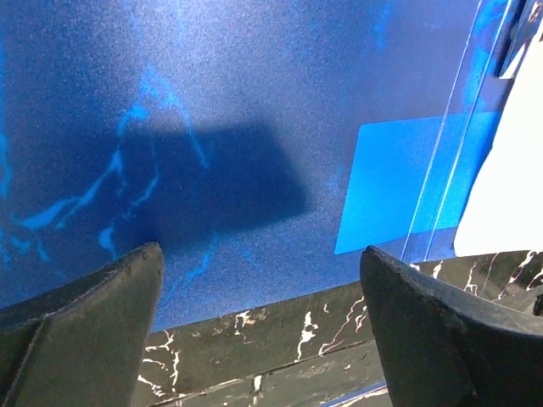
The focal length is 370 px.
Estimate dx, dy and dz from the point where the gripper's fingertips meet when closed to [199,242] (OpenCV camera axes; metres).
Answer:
(-0.026, -0.002, 0.009)

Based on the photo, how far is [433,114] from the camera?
17.6 cm

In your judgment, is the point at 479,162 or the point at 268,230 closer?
the point at 268,230

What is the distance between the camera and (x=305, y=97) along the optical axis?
14.4cm

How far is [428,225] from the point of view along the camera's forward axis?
0.717 feet

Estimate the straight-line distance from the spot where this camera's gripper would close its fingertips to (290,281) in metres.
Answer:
0.053

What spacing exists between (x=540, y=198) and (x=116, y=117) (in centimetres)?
27.1

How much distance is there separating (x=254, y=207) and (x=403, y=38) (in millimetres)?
92

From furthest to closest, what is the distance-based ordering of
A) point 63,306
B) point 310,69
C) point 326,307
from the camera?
point 326,307
point 310,69
point 63,306

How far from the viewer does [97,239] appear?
0.454 feet

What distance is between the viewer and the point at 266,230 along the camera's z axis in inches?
6.69

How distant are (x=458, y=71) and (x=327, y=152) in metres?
0.073

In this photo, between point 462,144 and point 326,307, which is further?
point 326,307

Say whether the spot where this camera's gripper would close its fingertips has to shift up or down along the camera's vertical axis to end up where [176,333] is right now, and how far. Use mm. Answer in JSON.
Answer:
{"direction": "down", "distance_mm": 45}

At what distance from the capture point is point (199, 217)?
152 mm

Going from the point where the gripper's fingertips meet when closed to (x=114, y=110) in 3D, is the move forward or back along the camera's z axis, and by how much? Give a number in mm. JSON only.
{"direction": "back", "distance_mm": 31}

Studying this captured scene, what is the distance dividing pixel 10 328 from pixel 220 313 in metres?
0.128

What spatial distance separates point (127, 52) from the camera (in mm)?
112

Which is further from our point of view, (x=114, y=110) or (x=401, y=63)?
(x=401, y=63)

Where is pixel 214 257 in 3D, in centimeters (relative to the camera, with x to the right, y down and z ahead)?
(-2.6, 2.4, 16.6)

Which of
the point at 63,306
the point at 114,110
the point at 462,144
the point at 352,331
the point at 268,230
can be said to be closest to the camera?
the point at 63,306

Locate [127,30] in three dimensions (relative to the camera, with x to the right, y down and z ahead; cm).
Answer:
(-4.3, -5.2, 10.9)

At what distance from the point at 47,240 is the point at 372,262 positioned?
11.8 centimetres

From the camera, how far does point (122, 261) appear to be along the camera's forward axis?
11.8cm

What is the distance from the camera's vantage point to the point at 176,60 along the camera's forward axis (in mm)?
119

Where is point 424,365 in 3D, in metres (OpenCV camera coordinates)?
(0.038, 0.040, 0.090)

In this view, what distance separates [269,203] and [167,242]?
47mm
